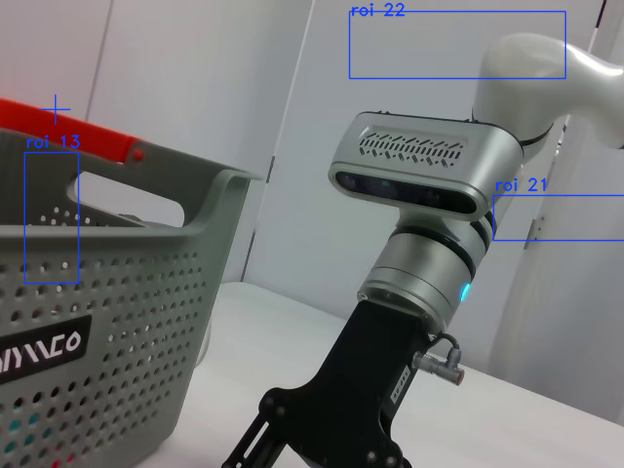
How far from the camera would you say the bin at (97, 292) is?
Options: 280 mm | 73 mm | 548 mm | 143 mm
280 mm
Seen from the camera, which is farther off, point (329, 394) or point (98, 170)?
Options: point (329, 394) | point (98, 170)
point (98, 170)
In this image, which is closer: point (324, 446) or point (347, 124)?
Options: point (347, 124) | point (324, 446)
point (324, 446)
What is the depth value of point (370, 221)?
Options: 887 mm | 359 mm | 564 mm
887 mm
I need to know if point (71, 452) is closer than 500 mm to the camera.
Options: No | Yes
Yes
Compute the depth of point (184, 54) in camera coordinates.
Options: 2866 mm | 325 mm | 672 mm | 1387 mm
672 mm
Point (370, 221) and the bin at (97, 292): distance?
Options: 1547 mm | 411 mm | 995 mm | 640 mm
640 mm
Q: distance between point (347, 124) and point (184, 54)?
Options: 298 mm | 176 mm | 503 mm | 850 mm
298 mm
